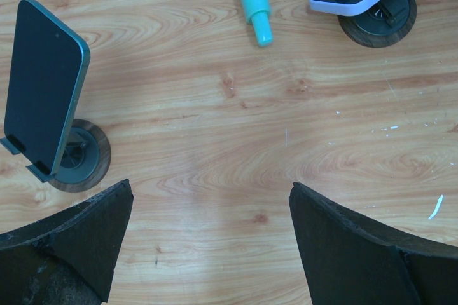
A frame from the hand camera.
Q: To grab the round-based stand at (x=85, y=163), do I steer left or right?
A: left
Q: How far is the round-based stand at (x=85, y=163) beyond where the jaws currently end, along the gripper axis? (in millimeters) Just the number.
A: 125
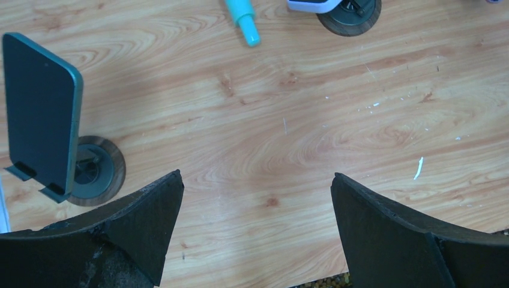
Q: To grab the round-based stand at (x=350, y=19), do I steer left or right?
A: right
Q: How far is the round-based stand at (x=350, y=19) beyond where the jaws currently end, along the gripper axis? (in millimeters) Just the number.
A: 280
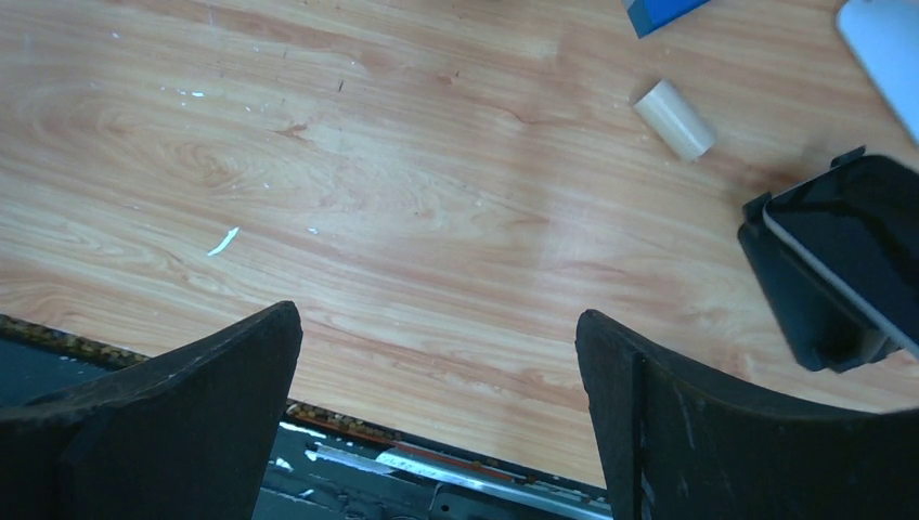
Q: To grab the phone at (x=843, y=219), do I steer left or right?
A: right
Q: How far is the phone at (x=843, y=219) beyond where the jaws currently end, along the gripper axis? (in millimeters) Just the number.
A: 93
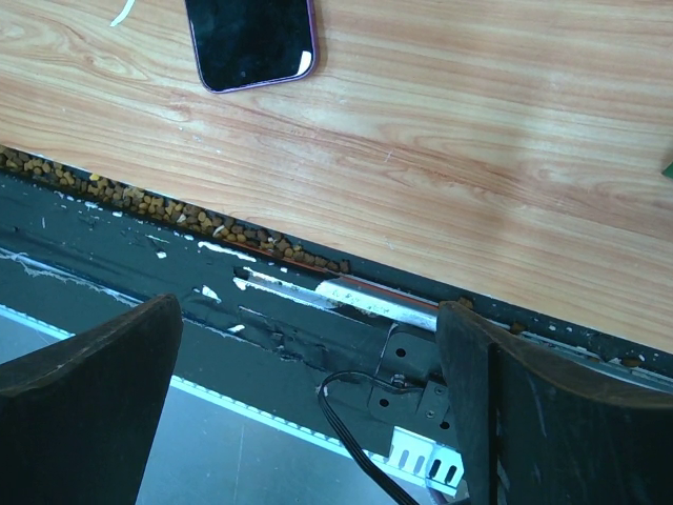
Q: To grab the phone, do I steer left or right?
A: left
Q: How far is the phone beyond where the jaws currently end, along the gripper axis? (in millimeters) Just the number.
A: 161
